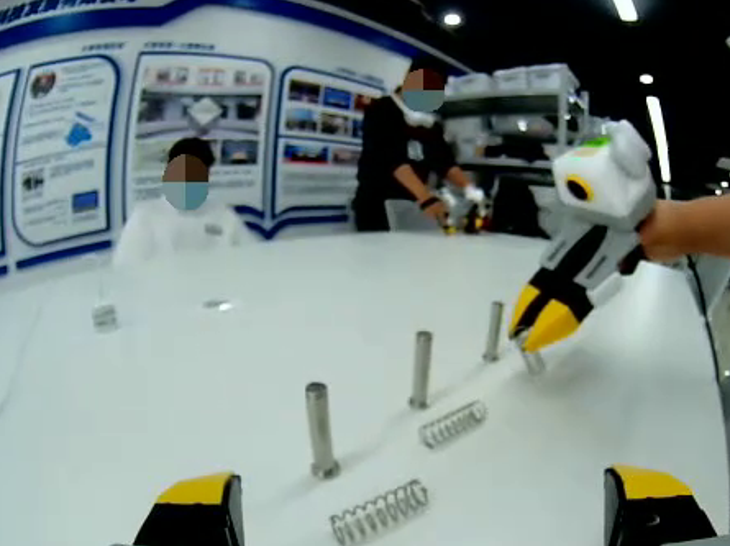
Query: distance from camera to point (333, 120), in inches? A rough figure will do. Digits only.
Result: 98
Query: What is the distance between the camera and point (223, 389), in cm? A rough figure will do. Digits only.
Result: 26
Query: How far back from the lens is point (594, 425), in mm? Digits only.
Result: 201
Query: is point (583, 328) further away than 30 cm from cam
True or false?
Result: True
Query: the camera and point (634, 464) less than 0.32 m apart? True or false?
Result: True
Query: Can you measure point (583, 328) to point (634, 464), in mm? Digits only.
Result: 284
